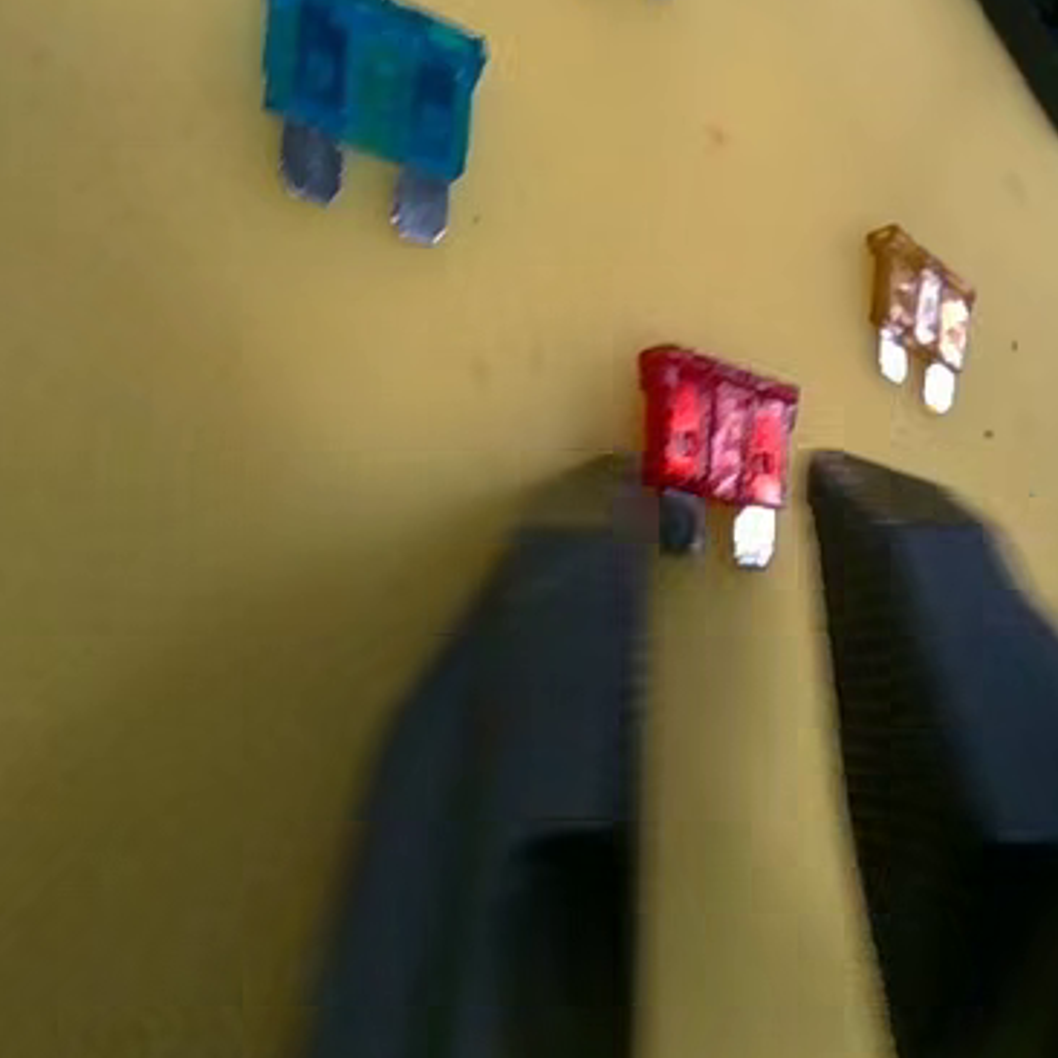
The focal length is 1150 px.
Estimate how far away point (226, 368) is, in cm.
8.1
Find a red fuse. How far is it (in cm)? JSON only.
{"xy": [718, 420], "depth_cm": 10.9}
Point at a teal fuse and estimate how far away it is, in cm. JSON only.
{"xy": [371, 73], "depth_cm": 9.3}
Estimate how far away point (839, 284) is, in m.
0.141
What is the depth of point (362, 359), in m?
0.089
